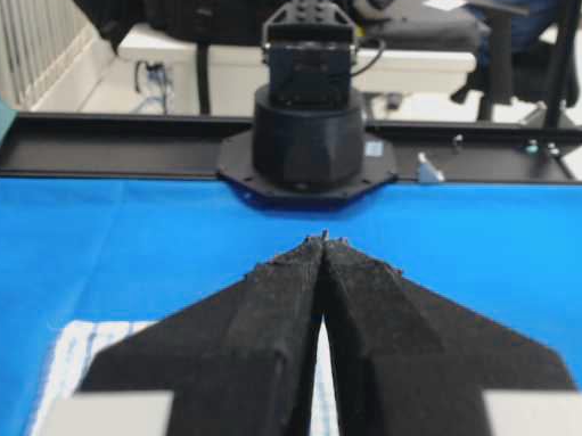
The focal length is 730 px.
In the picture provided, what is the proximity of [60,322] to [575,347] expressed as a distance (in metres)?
0.428

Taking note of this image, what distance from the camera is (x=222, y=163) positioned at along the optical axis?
848 mm

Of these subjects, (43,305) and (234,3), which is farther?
(234,3)

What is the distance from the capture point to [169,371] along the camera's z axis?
0.255 feet

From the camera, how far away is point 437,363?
0.078m

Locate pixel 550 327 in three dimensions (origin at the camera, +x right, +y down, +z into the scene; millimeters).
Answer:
(218, 92, 599)

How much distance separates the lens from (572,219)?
759mm

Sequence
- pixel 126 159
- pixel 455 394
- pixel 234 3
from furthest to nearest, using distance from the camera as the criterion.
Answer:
pixel 234 3 > pixel 126 159 > pixel 455 394

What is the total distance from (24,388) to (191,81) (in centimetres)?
104.3

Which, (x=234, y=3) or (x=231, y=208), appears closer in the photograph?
(x=231, y=208)

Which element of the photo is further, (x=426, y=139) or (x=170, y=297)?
(x=426, y=139)

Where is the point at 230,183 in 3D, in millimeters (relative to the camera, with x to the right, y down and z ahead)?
(-69, -39, 828)

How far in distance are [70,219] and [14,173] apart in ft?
0.469

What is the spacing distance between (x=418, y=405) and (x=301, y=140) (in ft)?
2.325

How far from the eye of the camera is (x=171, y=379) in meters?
0.076

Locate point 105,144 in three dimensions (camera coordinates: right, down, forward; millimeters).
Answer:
(-239, -95, 930)

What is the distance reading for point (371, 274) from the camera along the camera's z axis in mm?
120

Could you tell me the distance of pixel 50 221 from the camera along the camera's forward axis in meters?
0.761

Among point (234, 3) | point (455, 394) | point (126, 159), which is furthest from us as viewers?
point (234, 3)

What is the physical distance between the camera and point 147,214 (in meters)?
0.771

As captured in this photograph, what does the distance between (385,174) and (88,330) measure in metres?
0.382

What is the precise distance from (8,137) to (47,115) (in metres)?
0.058

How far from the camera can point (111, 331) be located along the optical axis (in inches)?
23.50
